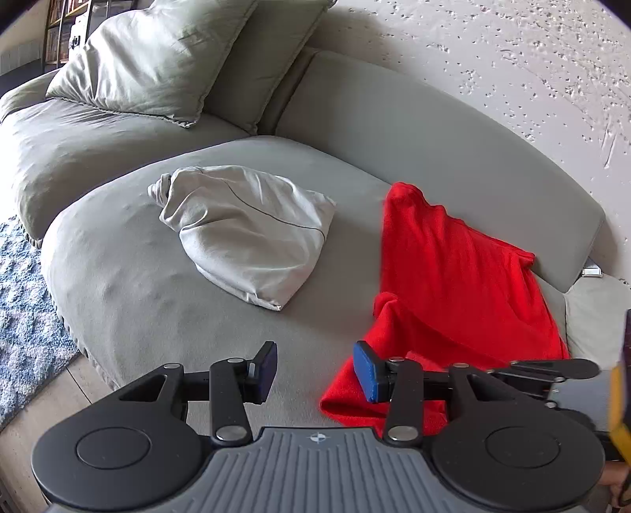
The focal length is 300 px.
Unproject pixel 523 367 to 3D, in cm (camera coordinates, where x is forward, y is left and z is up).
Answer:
(19.1, -16.8, -7.5)

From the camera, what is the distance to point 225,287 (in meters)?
0.26

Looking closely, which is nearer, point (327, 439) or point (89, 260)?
point (327, 439)

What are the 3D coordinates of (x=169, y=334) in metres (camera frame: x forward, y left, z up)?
(0.216, 0.124, -0.047)

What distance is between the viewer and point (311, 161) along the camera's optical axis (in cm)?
56.4

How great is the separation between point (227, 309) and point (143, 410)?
0.19 m

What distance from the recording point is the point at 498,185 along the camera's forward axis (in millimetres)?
556

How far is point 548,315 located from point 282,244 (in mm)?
474

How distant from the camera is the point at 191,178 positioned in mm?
274

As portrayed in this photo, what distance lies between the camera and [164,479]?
41 millimetres

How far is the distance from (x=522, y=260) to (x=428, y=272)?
28.0 cm

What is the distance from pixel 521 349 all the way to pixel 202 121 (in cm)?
78.9

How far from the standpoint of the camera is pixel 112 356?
0.21 metres

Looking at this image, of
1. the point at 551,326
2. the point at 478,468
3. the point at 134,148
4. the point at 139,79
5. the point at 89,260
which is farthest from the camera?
the point at 139,79

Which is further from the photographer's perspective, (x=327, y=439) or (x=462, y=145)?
(x=462, y=145)

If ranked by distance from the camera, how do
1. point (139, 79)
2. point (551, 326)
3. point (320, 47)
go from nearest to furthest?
point (551, 326), point (139, 79), point (320, 47)

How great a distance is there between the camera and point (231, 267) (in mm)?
255

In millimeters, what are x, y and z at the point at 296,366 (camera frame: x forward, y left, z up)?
(231, 20, -73)

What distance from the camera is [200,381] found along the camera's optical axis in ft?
0.29

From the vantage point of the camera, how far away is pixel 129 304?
0.22 metres

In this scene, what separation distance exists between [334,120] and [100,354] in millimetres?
684

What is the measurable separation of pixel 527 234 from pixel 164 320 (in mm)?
709

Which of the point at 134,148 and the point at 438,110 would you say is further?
the point at 438,110
